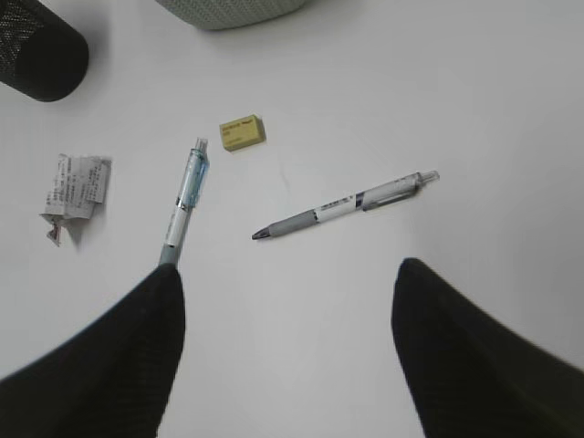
### Give the distance from the end effector fingertips to the eraser. Use centimeters. Just the number.
25.7

### Determine the left-right offset of the pen @ 396,191 from the fingertips. Use centimeters. Just the number. Count right as positive.
8.2

### Estimate how much forward motion is left before the fingertips draw even with the pen @ 396,191. Use centimeters. Just the number.
19.9

